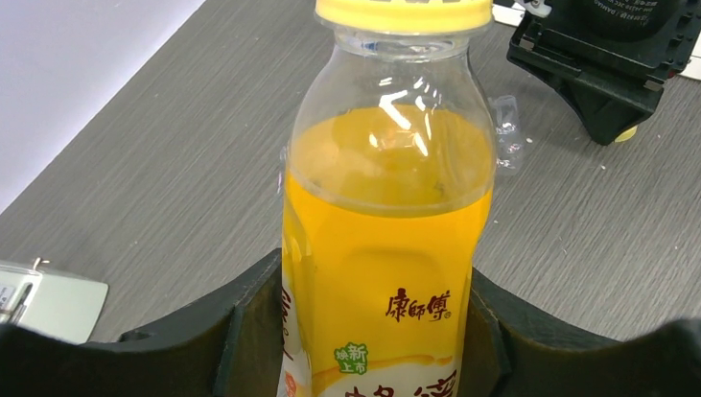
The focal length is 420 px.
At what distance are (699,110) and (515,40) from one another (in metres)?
0.175

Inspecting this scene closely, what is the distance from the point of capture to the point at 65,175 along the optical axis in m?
0.553

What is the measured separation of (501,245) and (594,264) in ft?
0.220

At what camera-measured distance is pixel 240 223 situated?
42.1 centimetres

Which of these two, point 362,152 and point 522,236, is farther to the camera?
point 522,236

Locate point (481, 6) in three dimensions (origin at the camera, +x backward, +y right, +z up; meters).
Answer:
(-0.068, 0.022, 0.032)

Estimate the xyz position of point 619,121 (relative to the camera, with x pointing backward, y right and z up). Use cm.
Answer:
(-28.9, 19.4, 5.6)

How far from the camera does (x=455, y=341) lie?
3.61 inches

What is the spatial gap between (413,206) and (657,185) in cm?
31.8

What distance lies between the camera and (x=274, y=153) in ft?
1.463

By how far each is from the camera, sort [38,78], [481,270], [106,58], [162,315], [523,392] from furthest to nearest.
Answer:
1. [106,58]
2. [38,78]
3. [162,315]
4. [481,270]
5. [523,392]

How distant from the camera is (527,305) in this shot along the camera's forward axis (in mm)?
90

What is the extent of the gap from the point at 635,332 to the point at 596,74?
17.4 cm

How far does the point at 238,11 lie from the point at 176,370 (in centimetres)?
60.4

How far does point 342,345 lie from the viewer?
88 millimetres

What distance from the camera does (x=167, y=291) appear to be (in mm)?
417

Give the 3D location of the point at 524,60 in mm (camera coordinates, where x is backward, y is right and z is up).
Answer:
(-276, 118, 93)

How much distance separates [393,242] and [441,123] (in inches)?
0.91

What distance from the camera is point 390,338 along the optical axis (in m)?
0.084

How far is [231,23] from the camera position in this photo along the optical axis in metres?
0.573

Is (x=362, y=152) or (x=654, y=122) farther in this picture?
(x=654, y=122)

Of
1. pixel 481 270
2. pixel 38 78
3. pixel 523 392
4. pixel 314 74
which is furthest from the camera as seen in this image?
pixel 38 78

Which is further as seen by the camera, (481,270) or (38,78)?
(38,78)
